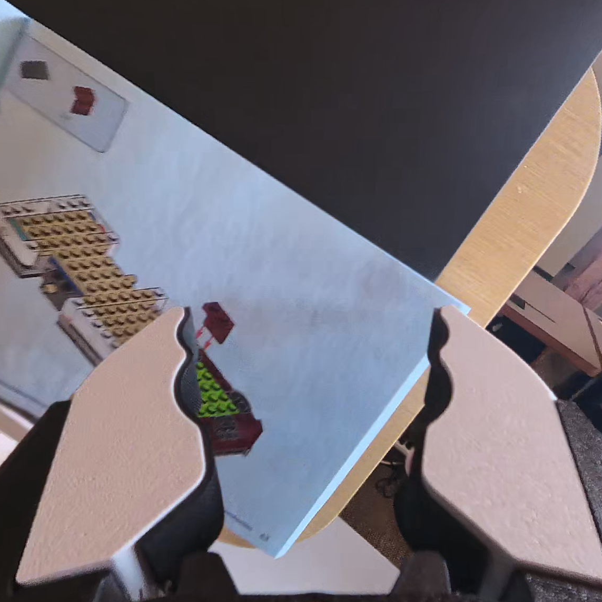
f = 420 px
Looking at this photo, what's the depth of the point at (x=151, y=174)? 15.4 centimetres
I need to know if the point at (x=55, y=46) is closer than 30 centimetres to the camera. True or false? True
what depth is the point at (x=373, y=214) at 15.2 centimetres
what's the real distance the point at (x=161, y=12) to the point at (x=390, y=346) 14.0 centimetres
